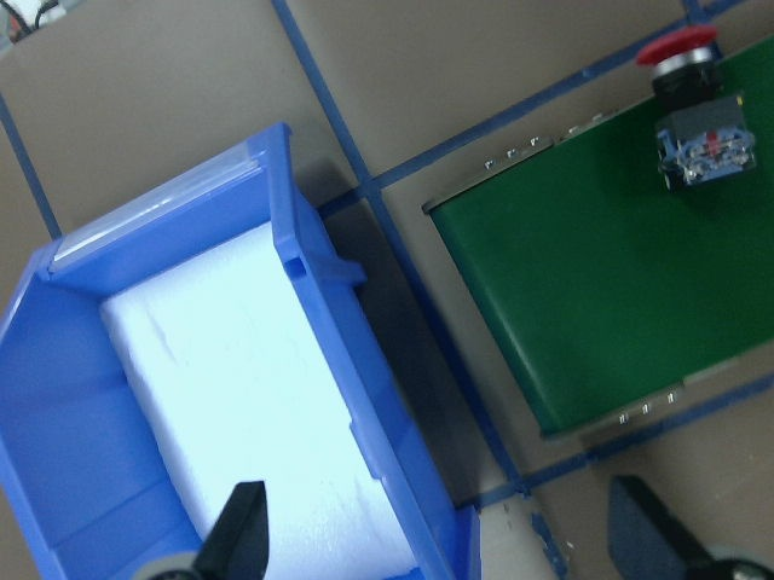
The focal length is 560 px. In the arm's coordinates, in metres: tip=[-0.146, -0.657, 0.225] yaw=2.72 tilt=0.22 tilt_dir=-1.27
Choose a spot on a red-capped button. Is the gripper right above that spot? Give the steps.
Red-capped button: pixel (694, 36)
Spot straight below the gripper: (460, 390)
Gap right in the image ~ 0.122 m
Gap up in the image ~ 0.186 m
Image right, in the arm's axes = (cos(yaw), sin(yaw)) = (cos(2.72), sin(2.72)) = (-0.912, 0.409)
Image up, in the arm's axes = (-sin(yaw), cos(yaw)) = (-0.409, -0.912)
Move = gap right * image right + gap up * image up = 0.122 * (-0.912, 0.409) + 0.186 * (-0.409, -0.912) = (-0.187, -0.120) m
Target = tip + move = (-0.146, -0.657) + (-0.187, -0.120) = (-0.333, -0.777) m
Length of the move = sqrt((-0.187)**2 + (-0.120)**2) = 0.222 m
Lined up (within 0.02 m)? 0.222 >= 0.02, so no
